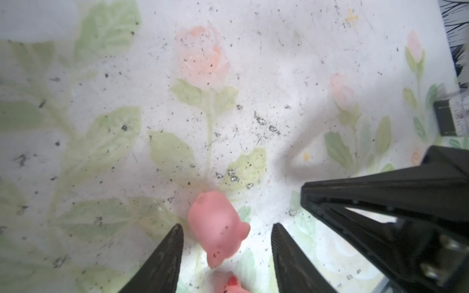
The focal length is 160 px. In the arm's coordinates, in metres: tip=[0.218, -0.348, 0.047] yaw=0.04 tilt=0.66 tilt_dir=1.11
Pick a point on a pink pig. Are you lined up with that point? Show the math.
Pink pig: at (218, 228)
Going straight down, the gripper lands at: (222, 230)
Error right in the image ~ -0.003 m
Error up in the image ~ 0.001 m
Image right, in the arm's axes = (cos(yaw), sin(yaw)) = (cos(0.04), sin(0.04)) = (0.999, 0.040)
Image up, in the arm's axes = (-sin(yaw), cos(yaw)) = (-0.040, 0.999)
Move = error right * image right + error up * image up = -0.003 * (0.999, 0.040) + 0.001 * (-0.040, 0.999) = (-0.003, 0.001) m
Target = tip + move = (0.218, -0.348) + (-0.003, 0.001) = (0.215, -0.347) m
Distance to move = sqrt((-0.003)**2 + 0.001**2) = 0.003 m
Lined up (within 0.02 m)? 0.003 < 0.02, so yes
